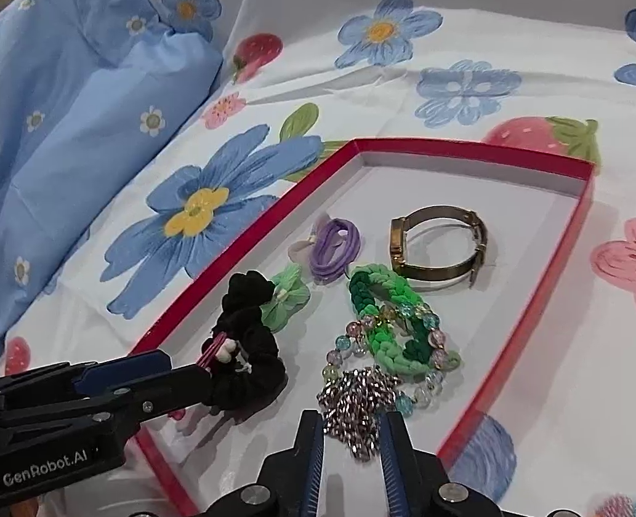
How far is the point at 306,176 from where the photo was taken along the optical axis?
314 millimetres

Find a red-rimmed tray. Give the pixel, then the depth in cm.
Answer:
(521, 333), 13.9 cm

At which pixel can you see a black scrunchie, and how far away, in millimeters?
[250,345], 202 millimeters

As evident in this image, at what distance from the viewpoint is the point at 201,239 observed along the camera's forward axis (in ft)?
1.166

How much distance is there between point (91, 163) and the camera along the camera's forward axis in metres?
0.519

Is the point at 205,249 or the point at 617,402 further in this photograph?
the point at 205,249

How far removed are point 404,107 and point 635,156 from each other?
238 millimetres

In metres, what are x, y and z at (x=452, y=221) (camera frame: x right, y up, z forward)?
(0.087, 0.026, 0.237)

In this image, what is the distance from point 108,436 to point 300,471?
72 millimetres

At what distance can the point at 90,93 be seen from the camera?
1.925ft

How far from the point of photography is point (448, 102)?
35.1cm

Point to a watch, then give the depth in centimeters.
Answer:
[438,247], 22.6 centimeters

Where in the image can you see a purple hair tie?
(334, 247)

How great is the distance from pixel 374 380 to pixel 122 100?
61.4 cm

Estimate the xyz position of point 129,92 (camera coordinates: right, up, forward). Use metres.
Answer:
(-0.319, 0.295, 0.546)

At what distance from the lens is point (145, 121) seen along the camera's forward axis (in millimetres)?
556

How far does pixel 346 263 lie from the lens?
249 millimetres

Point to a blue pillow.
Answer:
[47, 117]

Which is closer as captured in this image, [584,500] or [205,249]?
[584,500]

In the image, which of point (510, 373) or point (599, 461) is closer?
point (599, 461)

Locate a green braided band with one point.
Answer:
(399, 360)

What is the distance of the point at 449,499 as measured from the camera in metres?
0.065

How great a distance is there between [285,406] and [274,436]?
1.8 centimetres
